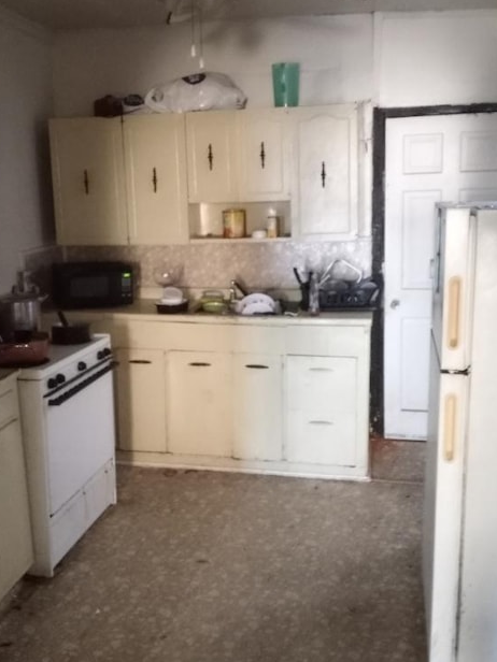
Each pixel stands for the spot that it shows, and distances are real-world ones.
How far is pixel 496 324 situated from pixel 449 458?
45cm

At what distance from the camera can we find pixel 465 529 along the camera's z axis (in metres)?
2.26

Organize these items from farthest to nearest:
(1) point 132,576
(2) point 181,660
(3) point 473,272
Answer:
(1) point 132,576, (2) point 181,660, (3) point 473,272

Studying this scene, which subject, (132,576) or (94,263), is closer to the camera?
(132,576)

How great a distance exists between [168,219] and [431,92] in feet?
5.69

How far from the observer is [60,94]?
4519mm

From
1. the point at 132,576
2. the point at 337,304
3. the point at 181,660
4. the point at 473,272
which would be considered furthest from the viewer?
the point at 337,304

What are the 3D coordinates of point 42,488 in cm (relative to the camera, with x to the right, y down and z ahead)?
(-88, 67, 298)

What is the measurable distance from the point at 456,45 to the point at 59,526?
3.41 metres

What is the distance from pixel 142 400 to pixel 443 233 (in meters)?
2.42

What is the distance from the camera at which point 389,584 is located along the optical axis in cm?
304

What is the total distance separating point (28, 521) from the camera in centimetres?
298

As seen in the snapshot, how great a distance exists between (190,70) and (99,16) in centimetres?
63

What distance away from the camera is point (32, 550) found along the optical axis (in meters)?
3.04

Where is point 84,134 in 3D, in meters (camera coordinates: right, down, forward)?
(-0.98, -1.17, 4.13)

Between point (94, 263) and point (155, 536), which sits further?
point (94, 263)

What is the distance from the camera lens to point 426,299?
4.40 m

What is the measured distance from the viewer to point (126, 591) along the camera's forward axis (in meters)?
3.00

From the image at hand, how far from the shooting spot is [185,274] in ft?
14.9

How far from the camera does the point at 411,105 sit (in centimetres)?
420

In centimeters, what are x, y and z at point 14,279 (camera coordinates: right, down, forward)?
(-137, -30, 406)

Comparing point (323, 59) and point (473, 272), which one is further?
point (323, 59)

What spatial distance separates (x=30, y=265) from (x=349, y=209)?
1.93 metres
